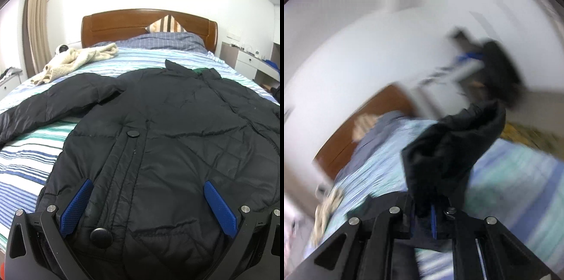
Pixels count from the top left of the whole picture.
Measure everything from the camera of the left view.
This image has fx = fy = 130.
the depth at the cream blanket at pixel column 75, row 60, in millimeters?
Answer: 527 millimeters
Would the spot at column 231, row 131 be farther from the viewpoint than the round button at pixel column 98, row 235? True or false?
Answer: true
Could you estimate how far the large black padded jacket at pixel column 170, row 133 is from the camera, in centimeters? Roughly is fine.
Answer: 16 centimeters
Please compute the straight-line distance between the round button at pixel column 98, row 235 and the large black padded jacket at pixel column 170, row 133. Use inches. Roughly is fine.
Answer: 5 inches
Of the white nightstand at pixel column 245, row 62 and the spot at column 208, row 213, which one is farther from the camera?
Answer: the white nightstand at pixel column 245, row 62
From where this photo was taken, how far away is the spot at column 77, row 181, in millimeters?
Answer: 101 millimeters
